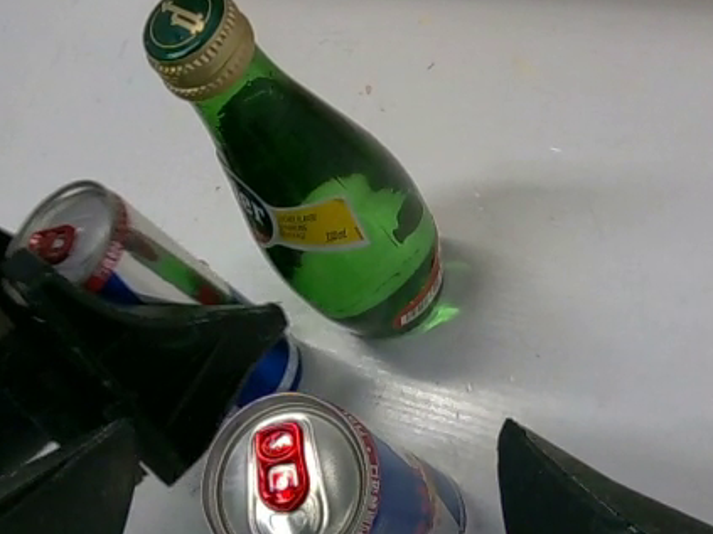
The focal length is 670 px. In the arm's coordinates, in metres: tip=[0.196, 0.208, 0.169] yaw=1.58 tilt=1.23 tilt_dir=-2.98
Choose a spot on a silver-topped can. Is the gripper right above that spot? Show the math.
Silver-topped can: at (310, 497)
Where the gripper would land: (347, 454)
Gap right in the picture ≈ -0.009 m
Gap up in the picture ≈ -0.010 m
Picture right, in the arm's axes = (cos(yaw), sin(yaw)) = (cos(1.58), sin(1.58)) = (-0.009, 1.000)
Picture up, in the arm's axes = (-sin(yaw), cos(yaw)) = (-1.000, -0.009)
Move = gap right · picture right + gap up · picture up = -0.009 · (-0.009, 1.000) + (-0.010) · (-1.000, -0.009) = (0.010, -0.009) m
Target = tip + move = (0.196, 0.208) + (0.010, -0.009) = (0.206, 0.199) m
Distance to move = √(0.010² + (-0.009)²) = 0.013 m
Lined up (within 0.02 m)? 0.013 < 0.02, so yes
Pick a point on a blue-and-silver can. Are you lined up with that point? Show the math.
Blue-and-silver can: at (85, 231)
Where the gripper would land: (347, 454)
Gap right in the picture ≈ -0.093 m
Gap up in the picture ≈ 0.081 m
Picture right, in the arm's axes = (cos(yaw), sin(yaw)) = (cos(1.58), sin(1.58)) = (-0.009, 1.000)
Picture up, in the arm's axes = (-sin(yaw), cos(yaw)) = (-1.000, -0.009)
Move = gap right · picture right + gap up · picture up = -0.093 · (-0.009, 1.000) + 0.081 · (-1.000, -0.009) = (-0.080, -0.094) m
Target = tip + move = (0.196, 0.208) + (-0.080, -0.094) = (0.116, 0.114) m
Distance to move = √((-0.080)² + (-0.094)²) = 0.123 m
Lined up (within 0.02 m)? 0.123 ≥ 0.02, so no
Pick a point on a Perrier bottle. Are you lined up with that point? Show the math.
Perrier bottle: at (341, 219)
Where the gripper would land: (347, 454)
Gap right in the picture ≈ -0.014 m
Gap up in the picture ≈ 0.085 m
Picture right, in the arm's axes = (cos(yaw), sin(yaw)) = (cos(1.58), sin(1.58)) = (-0.009, 1.000)
Picture up, in the arm's axes = (-sin(yaw), cos(yaw)) = (-1.000, -0.009)
Move = gap right · picture right + gap up · picture up = -0.014 · (-0.009, 1.000) + 0.085 · (-1.000, -0.009) = (-0.085, -0.015) m
Target = tip + move = (0.196, 0.208) + (-0.085, -0.015) = (0.111, 0.193) m
Distance to move = √((-0.085)² + (-0.015)²) = 0.086 m
Lined up (within 0.02 m)? 0.086 ≥ 0.02, so no
